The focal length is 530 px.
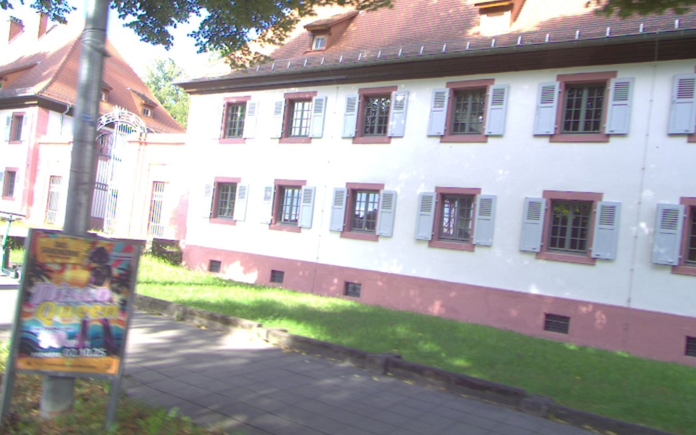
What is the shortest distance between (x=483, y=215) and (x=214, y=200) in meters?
10.6

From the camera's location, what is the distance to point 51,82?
94.2 feet

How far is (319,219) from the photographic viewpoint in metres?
17.7

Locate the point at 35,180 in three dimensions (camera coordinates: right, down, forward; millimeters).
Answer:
(-16422, -1833, 27680)

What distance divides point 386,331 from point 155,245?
13332mm

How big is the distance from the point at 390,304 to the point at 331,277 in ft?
7.52

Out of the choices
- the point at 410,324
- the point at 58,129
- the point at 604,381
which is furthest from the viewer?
the point at 58,129

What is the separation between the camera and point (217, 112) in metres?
20.7

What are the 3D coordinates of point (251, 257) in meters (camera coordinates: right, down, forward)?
(-3.49, 1.39, 19.05)

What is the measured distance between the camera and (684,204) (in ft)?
40.6

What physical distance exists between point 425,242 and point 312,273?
13.5ft

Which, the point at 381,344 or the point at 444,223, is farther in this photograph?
the point at 444,223

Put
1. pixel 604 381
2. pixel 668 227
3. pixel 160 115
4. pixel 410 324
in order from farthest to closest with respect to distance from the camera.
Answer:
pixel 160 115
pixel 668 227
pixel 410 324
pixel 604 381

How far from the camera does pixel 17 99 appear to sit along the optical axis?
92.8ft

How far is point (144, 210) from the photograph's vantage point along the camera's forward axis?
75.3 ft

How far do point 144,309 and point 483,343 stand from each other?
5716 millimetres

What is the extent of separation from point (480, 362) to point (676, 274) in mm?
7691

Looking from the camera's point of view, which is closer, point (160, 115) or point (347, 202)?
point (347, 202)

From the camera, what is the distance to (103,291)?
343cm

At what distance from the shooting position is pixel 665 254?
1245 centimetres

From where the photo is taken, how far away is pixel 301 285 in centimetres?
1771

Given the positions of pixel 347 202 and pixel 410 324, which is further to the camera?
pixel 347 202

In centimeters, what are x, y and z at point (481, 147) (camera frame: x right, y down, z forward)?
(376, -190, 1513)
